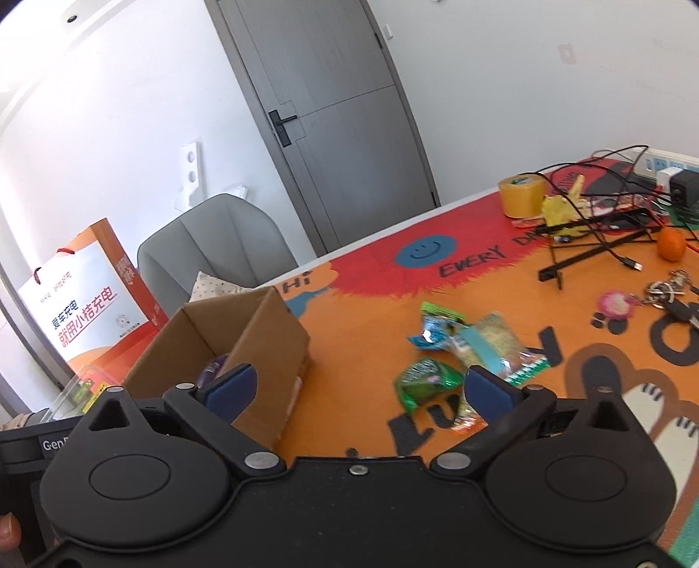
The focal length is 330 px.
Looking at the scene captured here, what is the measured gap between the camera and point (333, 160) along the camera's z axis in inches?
72.55

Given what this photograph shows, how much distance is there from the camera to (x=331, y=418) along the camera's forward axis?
28.6 cm

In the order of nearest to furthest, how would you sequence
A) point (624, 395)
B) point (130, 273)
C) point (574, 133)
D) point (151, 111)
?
point (624, 395) < point (130, 273) < point (574, 133) < point (151, 111)

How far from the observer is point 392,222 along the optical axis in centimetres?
210.0

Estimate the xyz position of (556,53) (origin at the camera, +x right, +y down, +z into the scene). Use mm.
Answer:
(505, -598, 554)

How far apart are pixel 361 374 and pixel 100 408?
0.272 metres

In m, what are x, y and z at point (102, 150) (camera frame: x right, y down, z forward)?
(-1.633, -0.871, 1.453)

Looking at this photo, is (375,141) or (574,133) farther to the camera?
(375,141)

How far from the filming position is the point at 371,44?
60.83 inches

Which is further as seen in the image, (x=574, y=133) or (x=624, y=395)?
(x=574, y=133)

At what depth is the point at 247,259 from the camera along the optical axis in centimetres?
100.4

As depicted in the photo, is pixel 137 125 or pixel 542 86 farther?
pixel 137 125

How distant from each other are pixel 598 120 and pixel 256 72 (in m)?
1.718

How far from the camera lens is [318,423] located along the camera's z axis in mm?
286

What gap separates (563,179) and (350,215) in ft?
5.209

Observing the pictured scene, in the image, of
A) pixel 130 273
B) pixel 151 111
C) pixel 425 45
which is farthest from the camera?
pixel 151 111

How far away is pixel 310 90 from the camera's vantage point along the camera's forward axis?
162.5 centimetres

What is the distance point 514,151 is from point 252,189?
1.449m

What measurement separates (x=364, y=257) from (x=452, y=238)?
0.148 meters

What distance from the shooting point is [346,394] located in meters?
0.306

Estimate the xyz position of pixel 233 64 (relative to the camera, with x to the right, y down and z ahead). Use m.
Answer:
(-0.718, -1.287, 1.450)

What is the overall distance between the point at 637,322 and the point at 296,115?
1.888 m

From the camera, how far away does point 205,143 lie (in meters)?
1.630
